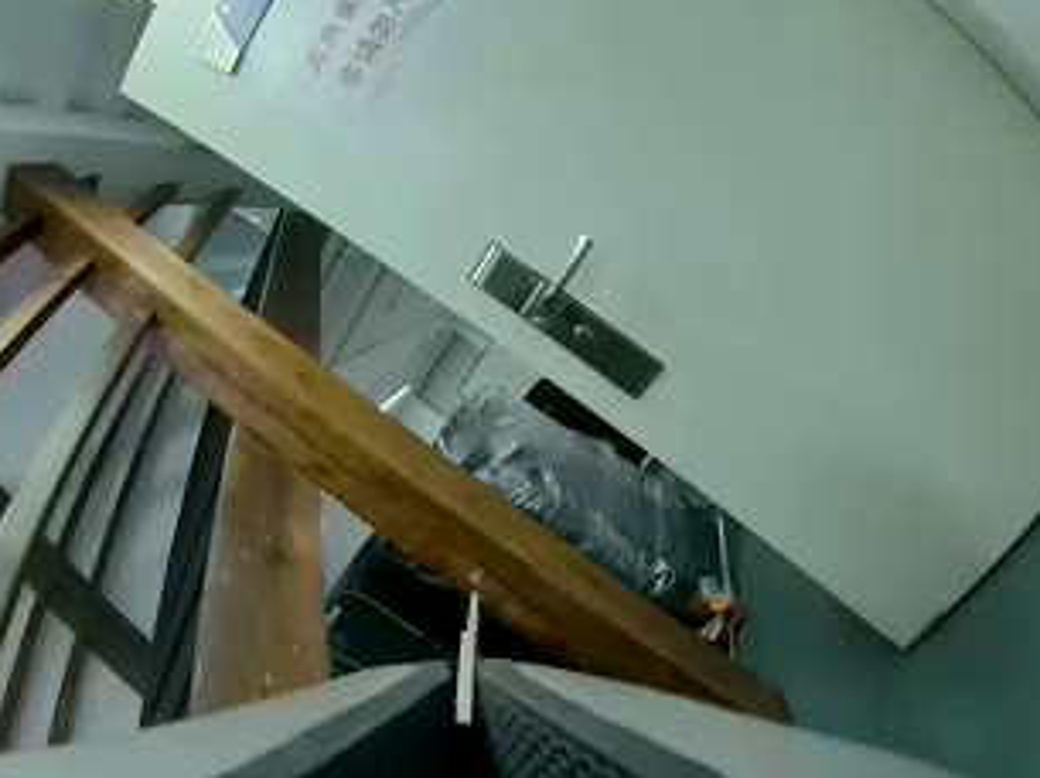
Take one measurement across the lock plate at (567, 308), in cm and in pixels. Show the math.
Real span ≈ 34.4 cm
Edges: (478, 258), (650, 381)
Span in pixels = √((650 − 478)² + (381 − 258)²) = 211 px
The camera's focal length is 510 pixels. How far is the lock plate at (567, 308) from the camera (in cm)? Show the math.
Distance = focal length × real span / span in pixels = 510 × 34.4 / 211 = 83.1 cm
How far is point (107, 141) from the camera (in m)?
1.250
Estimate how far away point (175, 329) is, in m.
1.011
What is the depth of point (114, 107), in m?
1.395
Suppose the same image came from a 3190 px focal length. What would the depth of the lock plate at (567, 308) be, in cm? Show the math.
Distance = focal length × real span / span in pixels = 3190 × 34.4 / 211 = 520.1 cm
